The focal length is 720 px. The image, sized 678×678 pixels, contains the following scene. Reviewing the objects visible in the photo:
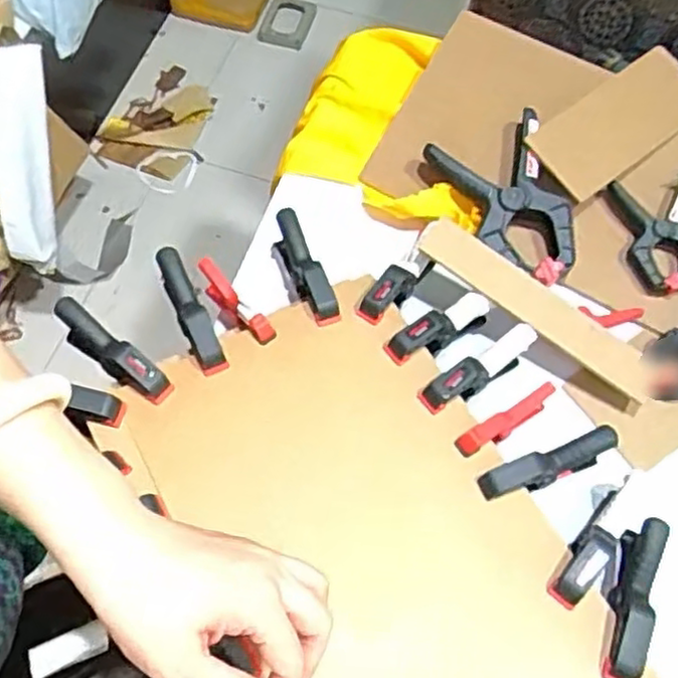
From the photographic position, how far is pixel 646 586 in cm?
49.6

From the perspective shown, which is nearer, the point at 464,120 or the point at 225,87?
the point at 464,120

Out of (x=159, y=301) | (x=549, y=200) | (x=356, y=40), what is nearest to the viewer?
(x=549, y=200)

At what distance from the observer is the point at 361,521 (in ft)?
1.76

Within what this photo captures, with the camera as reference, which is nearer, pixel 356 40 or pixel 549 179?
pixel 549 179

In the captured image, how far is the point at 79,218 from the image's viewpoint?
1.63 m

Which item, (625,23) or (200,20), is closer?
(625,23)

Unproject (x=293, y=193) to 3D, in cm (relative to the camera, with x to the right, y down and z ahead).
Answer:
(-4.7, -14.8, 73.5)

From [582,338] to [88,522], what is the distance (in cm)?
42.4

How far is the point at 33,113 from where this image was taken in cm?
117.5

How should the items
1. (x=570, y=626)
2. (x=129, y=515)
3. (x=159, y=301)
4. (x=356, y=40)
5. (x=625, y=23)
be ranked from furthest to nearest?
1. (x=159, y=301)
2. (x=356, y=40)
3. (x=625, y=23)
4. (x=570, y=626)
5. (x=129, y=515)

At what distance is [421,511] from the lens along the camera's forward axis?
53.6cm

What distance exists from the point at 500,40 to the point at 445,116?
4.39 inches

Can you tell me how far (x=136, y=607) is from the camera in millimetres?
342

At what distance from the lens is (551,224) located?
675 millimetres

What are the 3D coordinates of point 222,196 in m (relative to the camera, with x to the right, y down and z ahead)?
(-0.272, -0.334, 1.692)

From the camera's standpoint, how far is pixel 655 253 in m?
0.66

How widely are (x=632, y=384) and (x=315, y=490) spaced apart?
11.42 inches

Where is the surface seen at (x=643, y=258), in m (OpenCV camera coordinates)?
(0.279, -0.074, 0.663)

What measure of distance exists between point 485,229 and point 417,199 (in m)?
0.07

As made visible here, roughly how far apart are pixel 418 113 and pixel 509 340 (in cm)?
39.0

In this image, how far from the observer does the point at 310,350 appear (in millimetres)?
595

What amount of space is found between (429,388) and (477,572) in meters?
0.14
